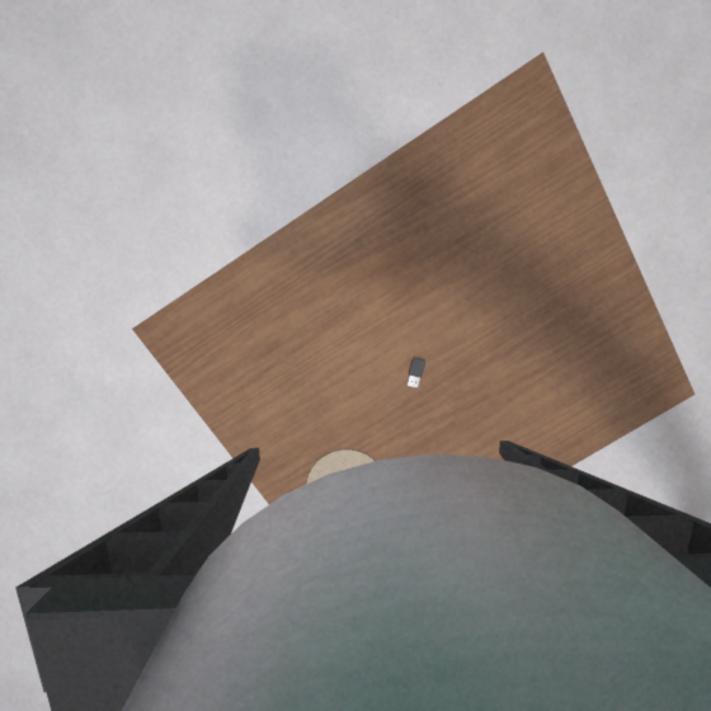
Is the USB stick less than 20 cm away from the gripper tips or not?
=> no
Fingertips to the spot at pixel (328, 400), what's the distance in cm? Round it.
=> 29
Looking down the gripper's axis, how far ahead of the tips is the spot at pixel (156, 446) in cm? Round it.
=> 27
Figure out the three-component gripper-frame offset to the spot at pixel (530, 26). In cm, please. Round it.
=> 17 to the right, 30 up and 29 forward
